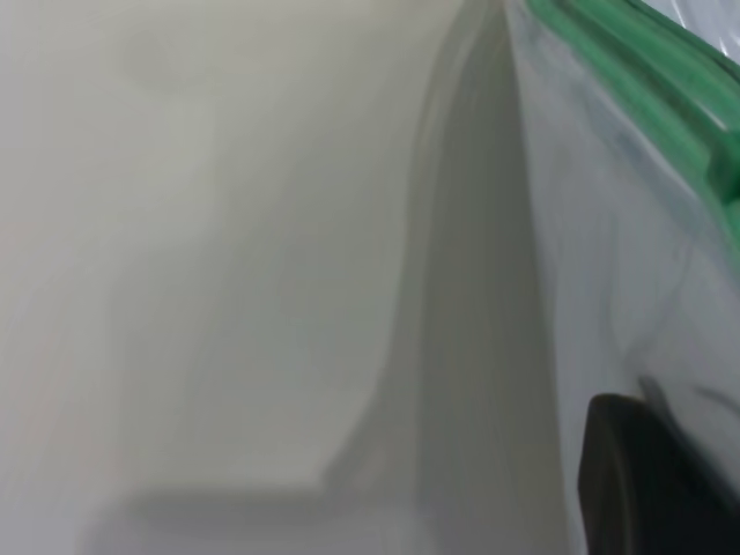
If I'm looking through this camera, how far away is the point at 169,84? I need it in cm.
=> 27.4 cm
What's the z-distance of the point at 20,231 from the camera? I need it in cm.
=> 24.6 cm
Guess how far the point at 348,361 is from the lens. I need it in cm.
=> 25.2 cm
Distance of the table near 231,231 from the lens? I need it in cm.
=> 25.9 cm
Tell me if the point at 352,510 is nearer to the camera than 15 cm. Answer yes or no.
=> no
